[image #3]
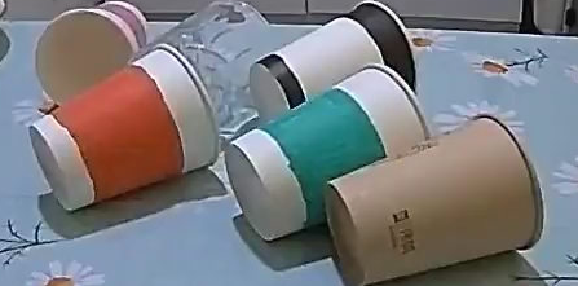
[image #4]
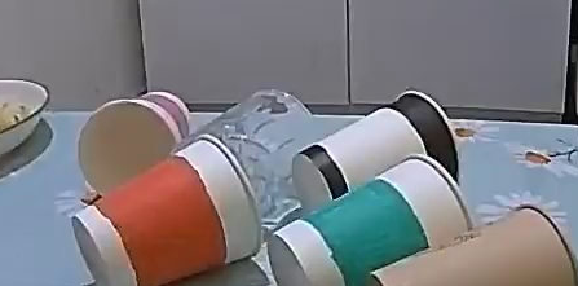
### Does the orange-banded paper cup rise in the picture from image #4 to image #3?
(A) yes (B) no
A

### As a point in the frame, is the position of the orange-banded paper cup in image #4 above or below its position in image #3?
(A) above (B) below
B

